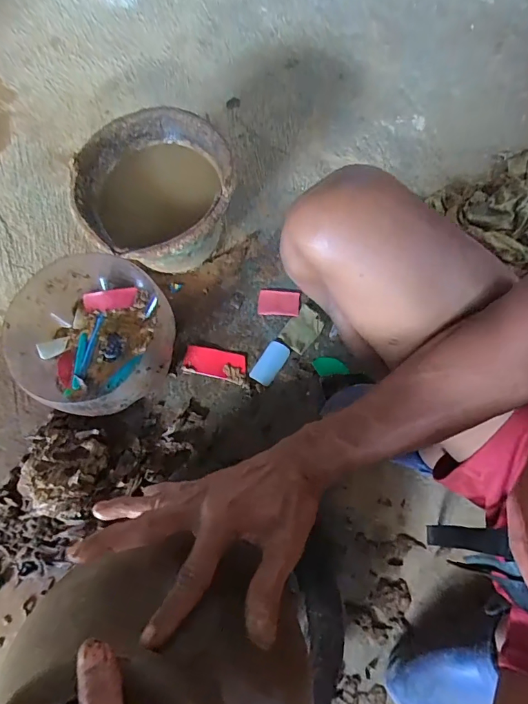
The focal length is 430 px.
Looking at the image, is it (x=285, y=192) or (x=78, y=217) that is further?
(x=285, y=192)

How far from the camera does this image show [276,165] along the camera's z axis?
0.858m

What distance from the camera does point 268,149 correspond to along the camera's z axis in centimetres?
88.8

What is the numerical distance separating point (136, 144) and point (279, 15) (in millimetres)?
553

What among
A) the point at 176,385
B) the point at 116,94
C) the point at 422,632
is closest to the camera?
the point at 422,632

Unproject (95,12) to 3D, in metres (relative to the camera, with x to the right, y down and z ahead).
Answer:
(-0.409, -0.825, 1.035)

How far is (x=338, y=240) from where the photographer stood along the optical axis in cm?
33.8

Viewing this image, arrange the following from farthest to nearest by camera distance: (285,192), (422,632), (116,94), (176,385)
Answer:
(116,94), (285,192), (176,385), (422,632)

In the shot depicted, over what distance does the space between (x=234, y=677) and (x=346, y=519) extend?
37.5 centimetres

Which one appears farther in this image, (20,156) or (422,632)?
(20,156)

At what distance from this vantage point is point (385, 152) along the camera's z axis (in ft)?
2.758

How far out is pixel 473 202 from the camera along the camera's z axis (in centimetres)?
73.0

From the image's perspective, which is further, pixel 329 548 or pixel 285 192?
pixel 285 192

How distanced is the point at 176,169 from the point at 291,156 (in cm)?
23.9

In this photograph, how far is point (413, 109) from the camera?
863 mm

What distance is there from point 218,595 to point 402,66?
1.036 m

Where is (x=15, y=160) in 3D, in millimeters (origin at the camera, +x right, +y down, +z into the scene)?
(-524, -405, 899)

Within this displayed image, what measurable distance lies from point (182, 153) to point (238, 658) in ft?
2.423

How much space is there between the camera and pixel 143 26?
3.254ft

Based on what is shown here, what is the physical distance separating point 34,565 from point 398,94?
1.095 meters

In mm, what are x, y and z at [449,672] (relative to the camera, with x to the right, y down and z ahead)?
(231, 399, 531)

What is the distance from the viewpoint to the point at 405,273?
1.134 feet

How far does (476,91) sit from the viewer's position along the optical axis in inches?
34.02
